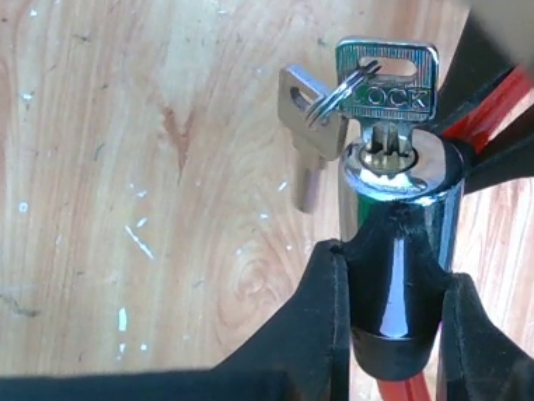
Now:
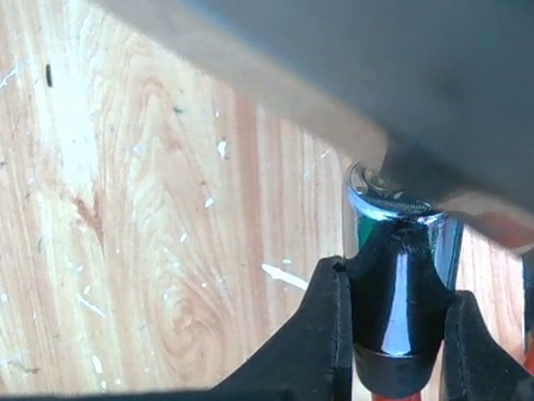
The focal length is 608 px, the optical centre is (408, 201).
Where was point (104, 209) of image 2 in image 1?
[197, 129]
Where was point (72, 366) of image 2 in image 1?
[87, 317]
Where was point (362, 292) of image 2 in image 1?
on the gripper
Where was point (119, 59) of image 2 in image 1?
out of view
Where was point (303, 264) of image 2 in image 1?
hidden
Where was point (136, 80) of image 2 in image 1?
out of view
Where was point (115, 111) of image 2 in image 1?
[250, 21]
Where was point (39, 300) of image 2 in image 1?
[72, 222]
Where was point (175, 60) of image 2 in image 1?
out of view
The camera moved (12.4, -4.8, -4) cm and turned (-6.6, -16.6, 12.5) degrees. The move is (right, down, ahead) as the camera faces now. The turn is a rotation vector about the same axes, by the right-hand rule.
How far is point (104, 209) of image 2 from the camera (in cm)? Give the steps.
In image 1: (197, 129)
Lens distortion: small
Without the rotation = (197, 129) rotated by (6.6, 16.6, -12.5) degrees = (361, 90)
Disparity in x = 361 − 104 = 257 px
Pixels from centre = 361 − 408 = -47 px
Depth = (focal length × move right − pixels from centre × move ahead) / disparity = (608 × 12.4 − (-47) × (-4)) / 257 = (7539.2 − 188) / 257 = 7351.2 / 257 = 28.6 cm
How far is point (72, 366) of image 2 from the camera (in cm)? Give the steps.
In image 1: (87, 317)
Lens distortion: small
Without the rotation = (87, 317) rotated by (6.6, 16.6, -12.5) degrees = (311, 280)
Disparity in x = 311 − 72 = 239 px
Pixels from centre = 311 − 408 = -97 px
Depth = (focal length × move right − pixels from centre × move ahead) / disparity = (608 × 12.4 − (-97) × (-4)) / 239 = (7539.2 − 388) / 239 = 7151.2 / 239 = 29.9 cm
